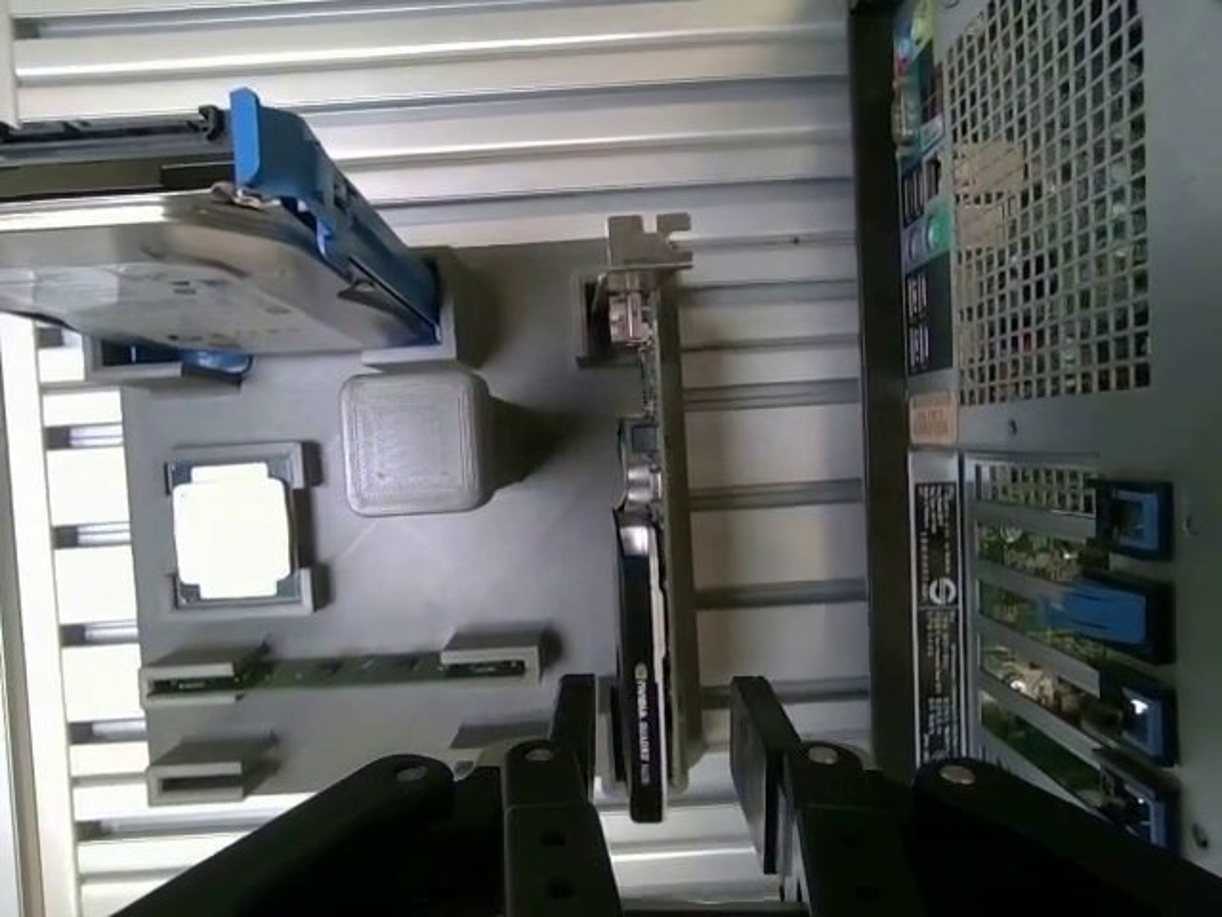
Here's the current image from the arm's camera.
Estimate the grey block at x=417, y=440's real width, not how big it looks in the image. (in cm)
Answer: approximately 2.8 cm
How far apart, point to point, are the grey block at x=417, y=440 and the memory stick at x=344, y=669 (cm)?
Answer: approximately 16.6 cm
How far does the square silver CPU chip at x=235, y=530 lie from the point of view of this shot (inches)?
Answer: approximately 10.9 in
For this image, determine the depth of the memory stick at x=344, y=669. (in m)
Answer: approximately 0.282 m
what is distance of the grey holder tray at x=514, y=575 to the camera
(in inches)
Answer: approximately 11.4 in
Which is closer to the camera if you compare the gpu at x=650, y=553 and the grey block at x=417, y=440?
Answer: the grey block
